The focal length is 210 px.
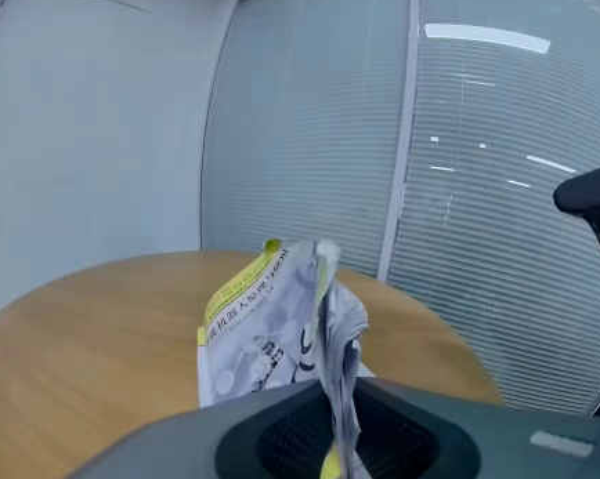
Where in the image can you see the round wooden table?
(51, 370)

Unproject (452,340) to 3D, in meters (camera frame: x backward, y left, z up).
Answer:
(-0.280, -0.270, -0.174)

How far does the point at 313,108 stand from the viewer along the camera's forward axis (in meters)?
0.805

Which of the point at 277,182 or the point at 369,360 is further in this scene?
the point at 277,182

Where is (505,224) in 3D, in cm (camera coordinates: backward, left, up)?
(-44.8, -59.8, 7.4)

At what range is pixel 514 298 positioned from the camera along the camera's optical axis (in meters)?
0.423

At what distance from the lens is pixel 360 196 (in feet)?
2.360

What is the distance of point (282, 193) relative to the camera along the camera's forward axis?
0.909 m

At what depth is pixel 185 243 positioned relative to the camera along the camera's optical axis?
4.126 ft

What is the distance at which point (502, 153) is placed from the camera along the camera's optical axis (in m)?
0.443

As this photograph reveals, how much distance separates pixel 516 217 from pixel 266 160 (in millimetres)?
974

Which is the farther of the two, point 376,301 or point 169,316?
point 376,301

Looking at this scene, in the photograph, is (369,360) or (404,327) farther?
(404,327)

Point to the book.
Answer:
[267, 340]

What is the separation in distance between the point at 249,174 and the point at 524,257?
1136 millimetres

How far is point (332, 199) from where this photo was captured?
78.1cm

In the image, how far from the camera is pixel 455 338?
28.3 cm

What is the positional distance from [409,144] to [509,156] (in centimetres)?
31.3

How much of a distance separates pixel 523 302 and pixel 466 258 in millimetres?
247
